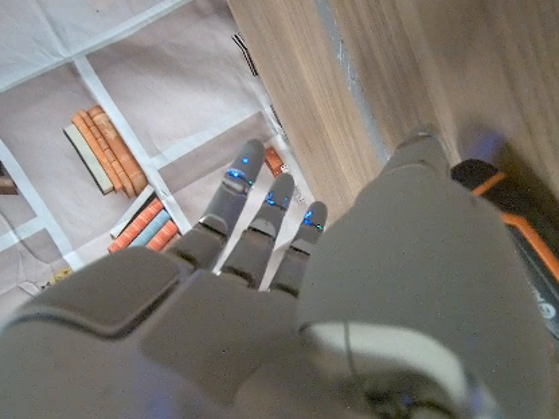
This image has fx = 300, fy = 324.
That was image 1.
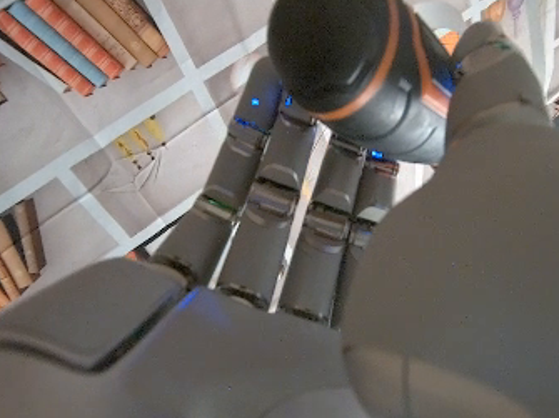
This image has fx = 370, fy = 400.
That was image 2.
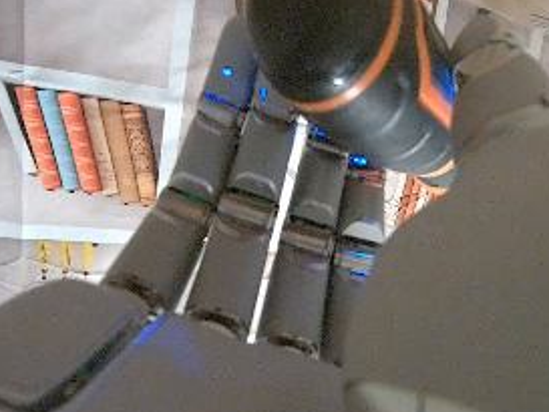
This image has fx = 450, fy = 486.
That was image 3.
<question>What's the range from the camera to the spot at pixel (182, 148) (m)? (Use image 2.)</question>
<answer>Maybe 0.555 m.</answer>
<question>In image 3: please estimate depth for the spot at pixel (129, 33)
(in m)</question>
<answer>The spot at pixel (129, 33) sits about 0.489 m away.</answer>
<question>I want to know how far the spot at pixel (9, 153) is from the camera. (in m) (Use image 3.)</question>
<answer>The spot at pixel (9, 153) sits about 0.496 m away.</answer>
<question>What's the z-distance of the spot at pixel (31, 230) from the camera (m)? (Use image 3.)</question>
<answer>That's 0.526 m.</answer>
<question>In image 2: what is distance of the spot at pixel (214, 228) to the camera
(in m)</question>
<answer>Roughly 0.114 m from the viewpoint.</answer>
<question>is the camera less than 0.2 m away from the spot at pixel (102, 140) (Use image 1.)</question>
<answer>No</answer>
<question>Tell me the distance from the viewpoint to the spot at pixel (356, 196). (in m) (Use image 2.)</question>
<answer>The camera is 0.130 m from the spot at pixel (356, 196).</answer>
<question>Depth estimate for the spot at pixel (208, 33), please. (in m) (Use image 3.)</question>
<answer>Around 0.508 m.</answer>
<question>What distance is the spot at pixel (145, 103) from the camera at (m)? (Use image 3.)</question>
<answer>Looks like 0.513 m.</answer>
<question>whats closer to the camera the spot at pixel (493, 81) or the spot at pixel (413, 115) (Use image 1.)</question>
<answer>The spot at pixel (493, 81), it seems.</answer>
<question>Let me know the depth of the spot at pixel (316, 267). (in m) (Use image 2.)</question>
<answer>Estimated at 0.118 m.</answer>
